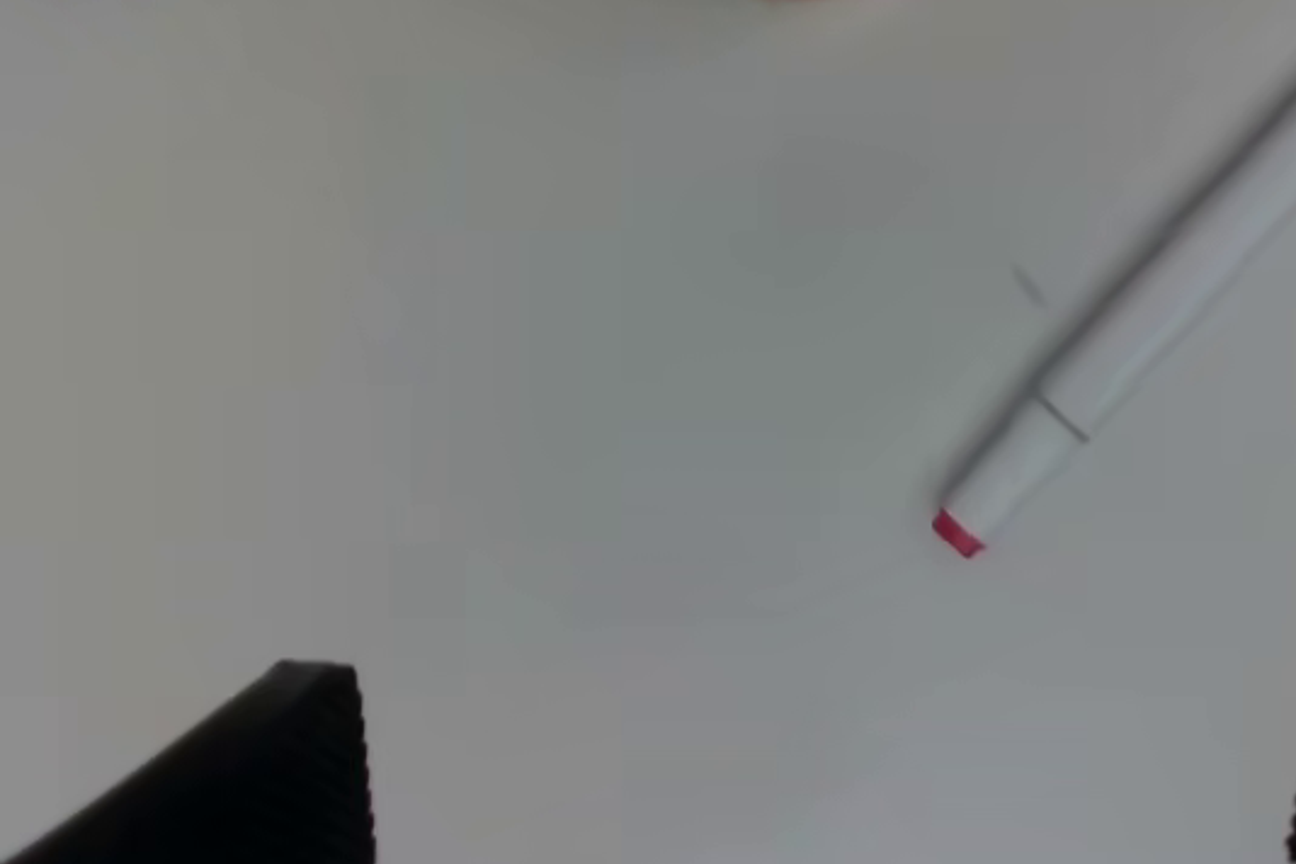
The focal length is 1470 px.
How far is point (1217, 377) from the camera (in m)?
0.310
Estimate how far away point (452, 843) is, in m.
0.351
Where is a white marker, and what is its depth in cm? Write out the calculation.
Location: (1098, 370)
Opposite edges: (1180, 230), (1231, 278)
Size in the image = sqrt((1231 - 1180)**2 + (278 - 230)**2) = 70 px
Actual size ~ 1.5 cm
Distance from the camera = focal length * actual size / size in the image = 1470 * 1.5 / 70 = 31.5 cm
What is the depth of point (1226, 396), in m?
0.310
